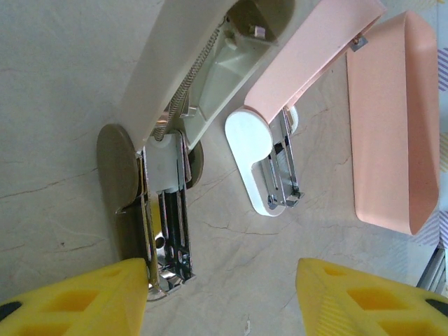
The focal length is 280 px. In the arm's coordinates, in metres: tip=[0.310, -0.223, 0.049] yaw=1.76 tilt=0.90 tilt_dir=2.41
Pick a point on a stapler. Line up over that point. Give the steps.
Stapler: pixel (206, 47)
Where the gripper would land: (169, 255)
Error right in the image ≈ -0.030 m (measured in the arm's xy plane; from this camera angle, the point appears right of the landing spot)
Error up in the image ≈ 0.059 m
Image right, in the arm's axes = (cos(yaw), sin(yaw)) = (cos(1.76), sin(1.76)) = (-0.188, 0.982)
Image up, in the arm's axes = (-sin(yaw), cos(yaw)) = (-0.982, -0.188)
Move = error right × image right + error up × image up = -0.030 × (-0.188, 0.982) + 0.059 × (-0.982, -0.188) = (-0.052, -0.041) m
Target = tip + move = (0.310, -0.223) + (-0.052, -0.041) = (0.258, -0.264) m
Length of the move = √((-0.052)² + (-0.041)²) = 0.066 m
Already lined up (within 0.02 m)? 0.066 ≥ 0.02, so no
